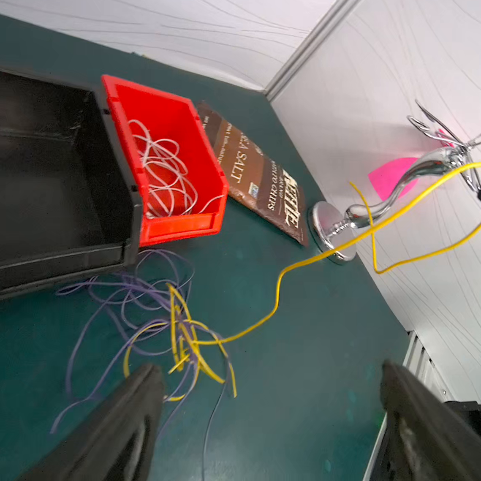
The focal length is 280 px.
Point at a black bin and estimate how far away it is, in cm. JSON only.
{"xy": [49, 200], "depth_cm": 28.9}
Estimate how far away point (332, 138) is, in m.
0.77
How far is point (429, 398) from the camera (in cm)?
7.5
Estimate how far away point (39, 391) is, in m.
0.22
